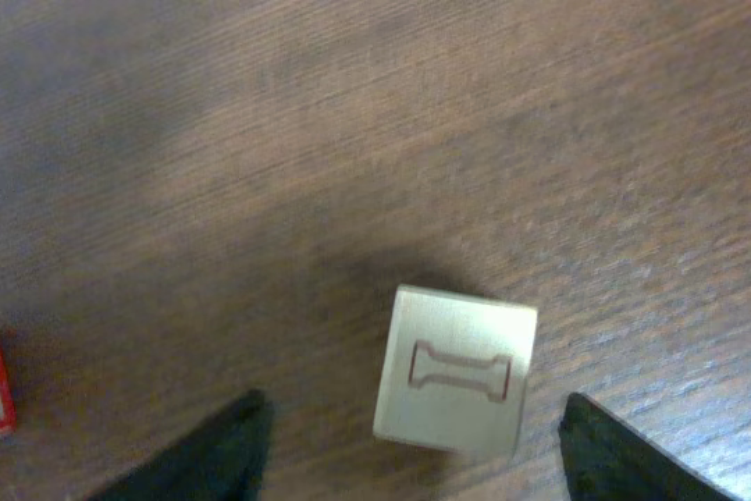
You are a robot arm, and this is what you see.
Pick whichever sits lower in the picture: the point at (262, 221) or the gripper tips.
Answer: The gripper tips.
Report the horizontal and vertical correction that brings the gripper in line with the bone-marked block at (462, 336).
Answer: Right: 1.0cm, up: 1.6cm.
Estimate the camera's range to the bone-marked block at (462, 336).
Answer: 9.3cm.
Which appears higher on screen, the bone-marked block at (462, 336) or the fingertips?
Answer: The bone-marked block at (462, 336).
